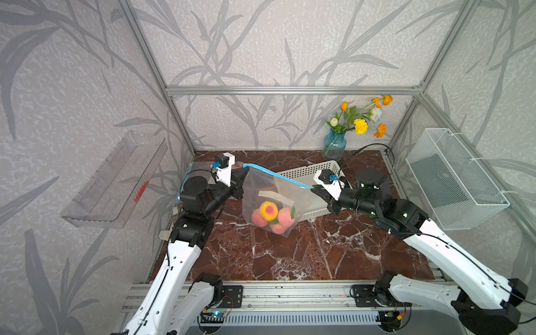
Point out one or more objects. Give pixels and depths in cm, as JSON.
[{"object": "blue glass vase", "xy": [335, 143], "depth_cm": 110.9}, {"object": "orange yellow artificial flowers", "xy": [356, 120], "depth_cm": 95.0}, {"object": "white wire mesh basket", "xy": [467, 200], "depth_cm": 61.0}]
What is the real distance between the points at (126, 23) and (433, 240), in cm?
114.3
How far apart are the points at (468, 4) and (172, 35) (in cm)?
107.7
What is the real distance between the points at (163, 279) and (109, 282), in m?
0.440
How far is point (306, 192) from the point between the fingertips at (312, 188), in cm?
2.1
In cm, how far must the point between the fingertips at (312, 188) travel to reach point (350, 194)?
13.4
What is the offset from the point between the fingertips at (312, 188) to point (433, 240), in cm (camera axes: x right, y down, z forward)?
21.8, 8.4, -22.3
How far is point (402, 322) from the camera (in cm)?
70.6
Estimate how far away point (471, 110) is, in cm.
74.0
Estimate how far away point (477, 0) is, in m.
0.698
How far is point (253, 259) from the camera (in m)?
0.838
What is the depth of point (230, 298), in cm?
74.3
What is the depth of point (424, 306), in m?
0.549
